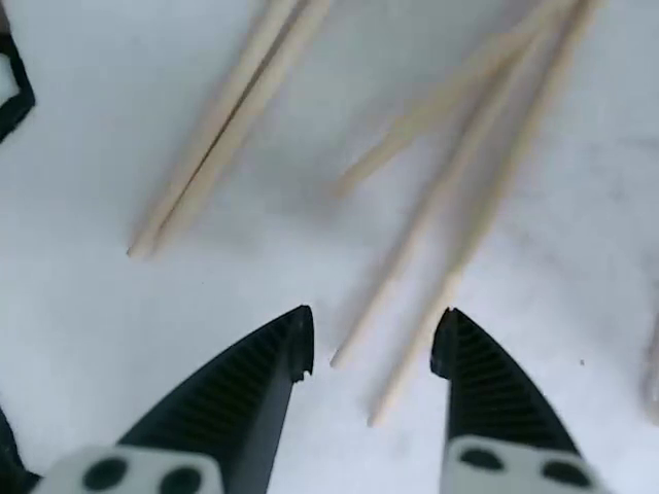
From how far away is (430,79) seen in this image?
12.5 centimetres

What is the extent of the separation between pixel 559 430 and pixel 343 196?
81mm

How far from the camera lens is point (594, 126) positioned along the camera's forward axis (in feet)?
0.430

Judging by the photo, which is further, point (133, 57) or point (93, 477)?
point (133, 57)

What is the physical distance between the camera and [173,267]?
0.144m

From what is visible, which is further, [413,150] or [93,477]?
[413,150]

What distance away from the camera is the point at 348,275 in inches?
5.76

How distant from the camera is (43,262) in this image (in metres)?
0.142

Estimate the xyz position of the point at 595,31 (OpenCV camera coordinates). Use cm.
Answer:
(6.7, -5.7, 12.2)

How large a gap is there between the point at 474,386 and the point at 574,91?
8.6 centimetres

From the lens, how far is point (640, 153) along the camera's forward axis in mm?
134

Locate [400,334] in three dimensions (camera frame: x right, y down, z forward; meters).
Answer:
(0.020, 0.029, 0.155)

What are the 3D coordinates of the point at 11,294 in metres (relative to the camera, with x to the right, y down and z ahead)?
(-0.104, 0.015, 0.147)

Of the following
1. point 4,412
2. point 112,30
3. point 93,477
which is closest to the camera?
point 93,477

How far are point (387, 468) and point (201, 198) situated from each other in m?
0.123

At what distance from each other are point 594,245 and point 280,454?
5.16 inches

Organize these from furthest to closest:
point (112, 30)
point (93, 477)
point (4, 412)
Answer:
1. point (4, 412)
2. point (112, 30)
3. point (93, 477)

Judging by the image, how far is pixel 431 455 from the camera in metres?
0.177

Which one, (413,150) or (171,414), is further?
(413,150)

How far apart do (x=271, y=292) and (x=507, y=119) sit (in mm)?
87

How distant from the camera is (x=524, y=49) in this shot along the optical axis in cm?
12.3

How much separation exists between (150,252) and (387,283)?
7.4 centimetres

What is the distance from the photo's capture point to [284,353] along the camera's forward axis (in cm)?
11.1
